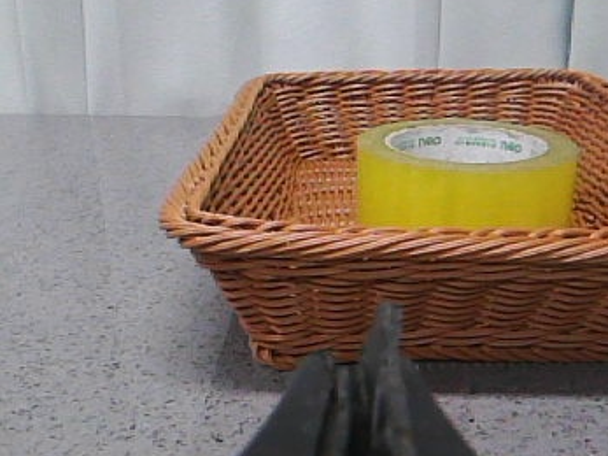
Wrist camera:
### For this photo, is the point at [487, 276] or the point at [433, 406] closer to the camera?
point at [433, 406]

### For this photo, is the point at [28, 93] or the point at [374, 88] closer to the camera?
point at [374, 88]

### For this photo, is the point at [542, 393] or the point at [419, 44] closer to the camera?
point at [542, 393]

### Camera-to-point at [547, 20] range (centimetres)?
74.1

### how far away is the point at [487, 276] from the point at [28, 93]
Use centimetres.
60.4

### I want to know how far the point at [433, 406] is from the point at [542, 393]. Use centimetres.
23.4

